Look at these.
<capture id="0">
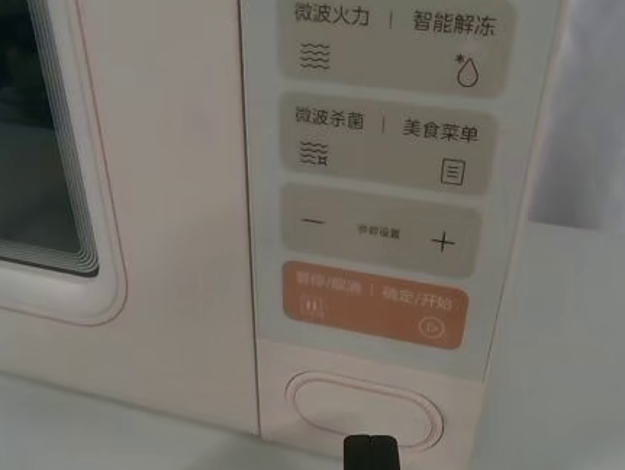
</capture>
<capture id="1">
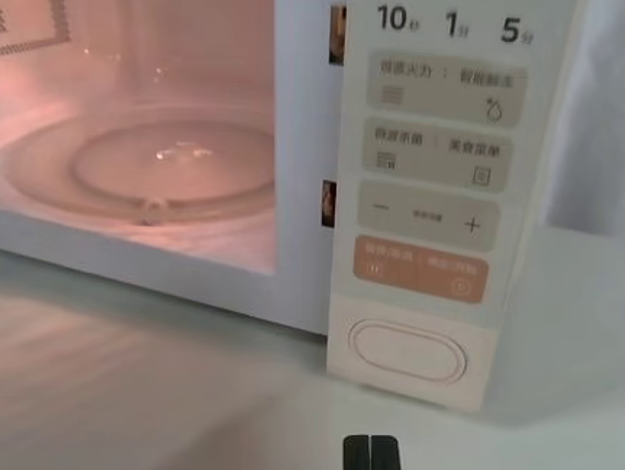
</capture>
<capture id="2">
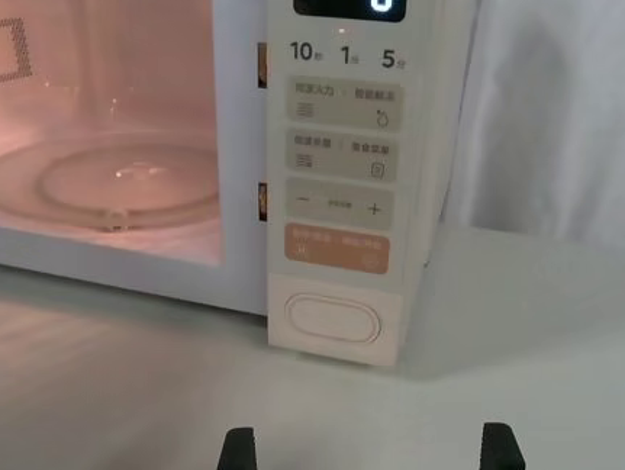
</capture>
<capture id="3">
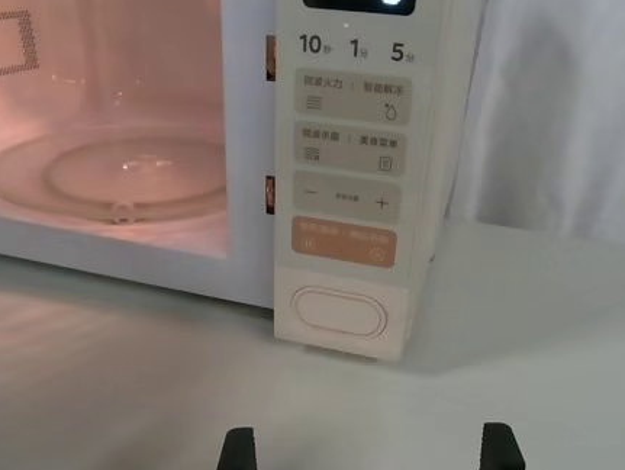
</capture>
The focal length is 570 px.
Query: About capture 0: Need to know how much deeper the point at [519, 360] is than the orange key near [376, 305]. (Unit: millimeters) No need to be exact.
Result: 108
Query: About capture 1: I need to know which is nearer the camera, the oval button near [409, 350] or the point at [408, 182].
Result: point at [408, 182]
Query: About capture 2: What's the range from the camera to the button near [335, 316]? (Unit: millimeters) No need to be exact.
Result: 332
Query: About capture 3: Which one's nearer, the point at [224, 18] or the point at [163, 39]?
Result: point at [224, 18]
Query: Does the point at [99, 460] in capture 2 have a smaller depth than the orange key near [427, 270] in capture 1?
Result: No
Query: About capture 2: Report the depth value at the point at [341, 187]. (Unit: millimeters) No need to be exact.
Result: 299
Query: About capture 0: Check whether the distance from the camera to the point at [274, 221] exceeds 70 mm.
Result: Yes
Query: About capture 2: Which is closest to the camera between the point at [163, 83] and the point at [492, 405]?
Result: point at [492, 405]
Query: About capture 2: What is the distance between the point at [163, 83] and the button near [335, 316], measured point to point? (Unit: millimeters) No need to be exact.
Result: 423
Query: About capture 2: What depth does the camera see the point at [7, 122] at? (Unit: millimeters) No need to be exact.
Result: 563
